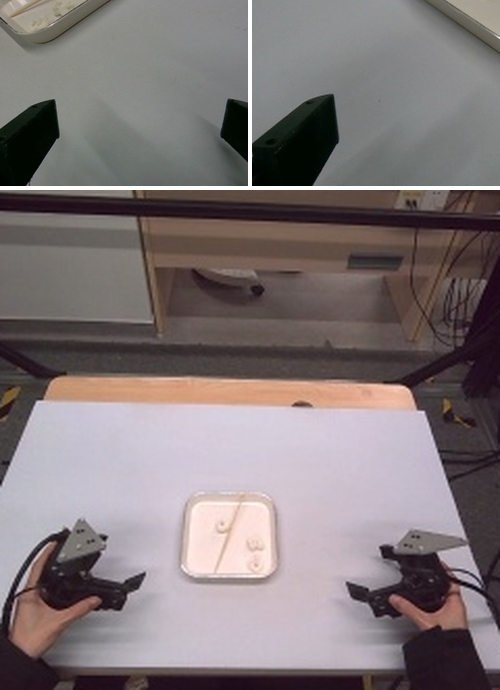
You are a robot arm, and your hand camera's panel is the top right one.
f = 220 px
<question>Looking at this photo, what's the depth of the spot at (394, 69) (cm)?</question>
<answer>Roughly 15.6 centimeters.</answer>
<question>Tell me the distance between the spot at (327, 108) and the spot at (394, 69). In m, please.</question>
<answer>It's about 0.077 meters.</answer>
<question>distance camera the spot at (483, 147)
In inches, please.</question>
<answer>Roughly 4.7 inches.</answer>
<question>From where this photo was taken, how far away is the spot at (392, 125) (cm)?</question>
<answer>Maybe 13.4 centimeters.</answer>
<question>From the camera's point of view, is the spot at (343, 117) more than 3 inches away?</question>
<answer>Yep</answer>
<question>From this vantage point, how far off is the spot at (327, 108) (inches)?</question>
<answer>Roughly 3.5 inches from the viewpoint.</answer>
